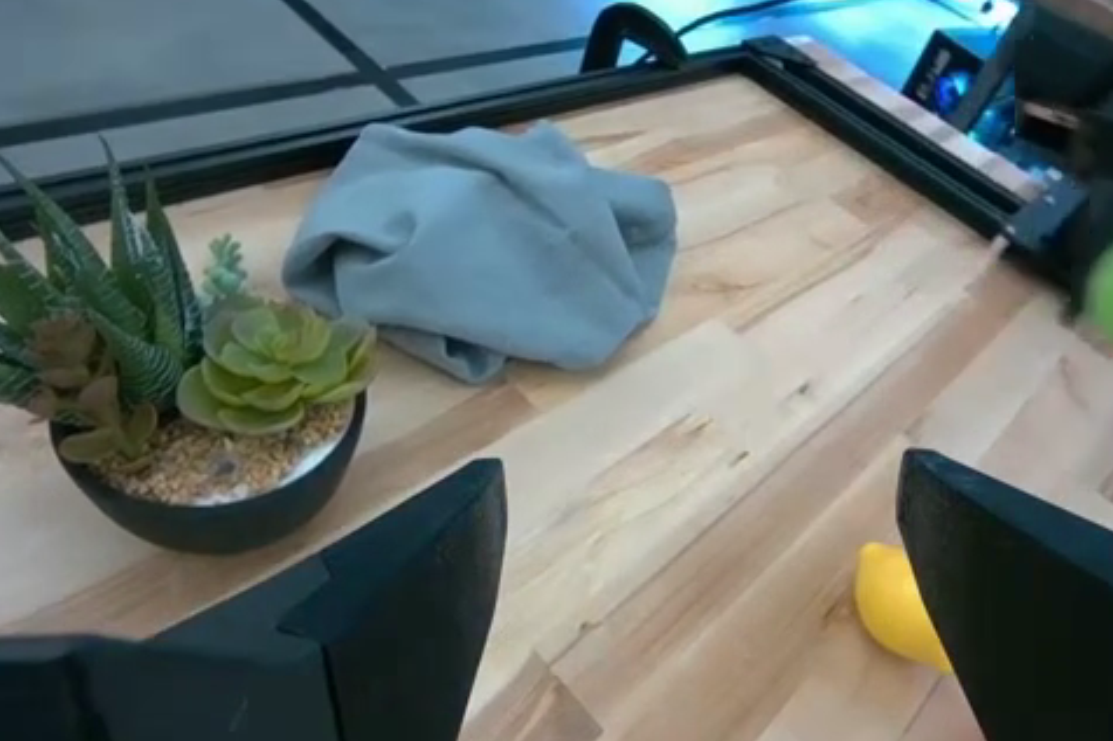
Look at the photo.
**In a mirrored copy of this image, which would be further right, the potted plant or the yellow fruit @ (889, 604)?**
the potted plant

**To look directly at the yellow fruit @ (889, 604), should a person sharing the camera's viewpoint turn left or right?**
right

